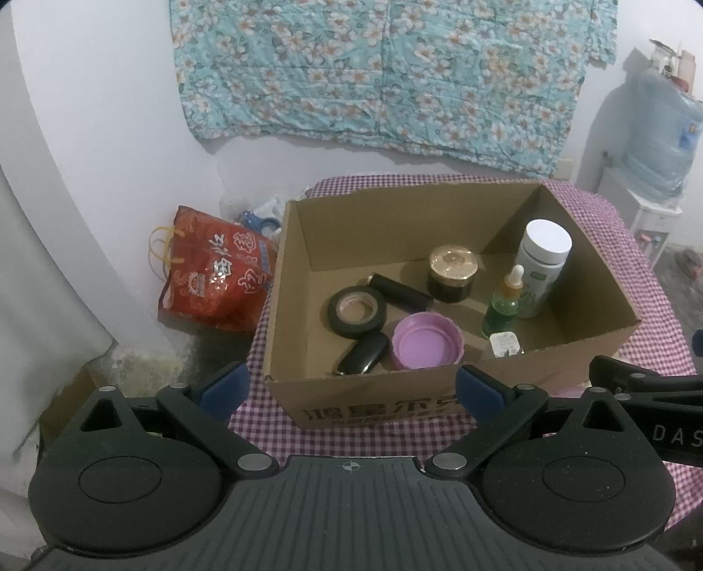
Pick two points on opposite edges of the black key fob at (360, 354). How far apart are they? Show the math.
Real span ≈ 2.8 cm
Edge pixels: (352, 347), (373, 366)
Span in pixels = sqrt((373 - 352)^2 + (366 - 347)^2) = 28 px
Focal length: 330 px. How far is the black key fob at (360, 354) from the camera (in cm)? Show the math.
Depth = focal length * real span / span in pixels = 330 * 2.8 / 28 = 33.0 cm
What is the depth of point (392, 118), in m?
0.86
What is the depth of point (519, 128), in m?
0.83
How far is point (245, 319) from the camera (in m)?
0.77
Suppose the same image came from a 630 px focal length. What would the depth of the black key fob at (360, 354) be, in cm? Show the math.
Depth = focal length * real span / span in pixels = 630 * 2.8 / 28 = 63.0 cm
